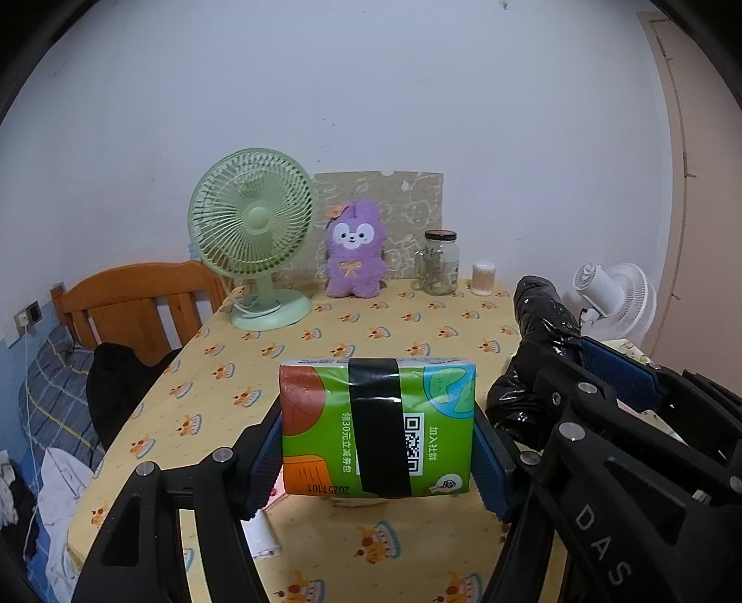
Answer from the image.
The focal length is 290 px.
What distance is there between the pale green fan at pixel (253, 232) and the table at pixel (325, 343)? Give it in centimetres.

Around 21.3 cm.

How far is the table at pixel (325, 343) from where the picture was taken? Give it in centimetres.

Around 46.3 cm.

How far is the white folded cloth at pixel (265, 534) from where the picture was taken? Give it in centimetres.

Around 17.1 cm.

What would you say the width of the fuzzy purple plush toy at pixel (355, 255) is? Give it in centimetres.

Around 12.4 cm.

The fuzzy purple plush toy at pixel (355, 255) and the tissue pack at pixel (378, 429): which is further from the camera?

The fuzzy purple plush toy.

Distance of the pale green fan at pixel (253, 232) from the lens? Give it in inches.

Around 15.4 in.

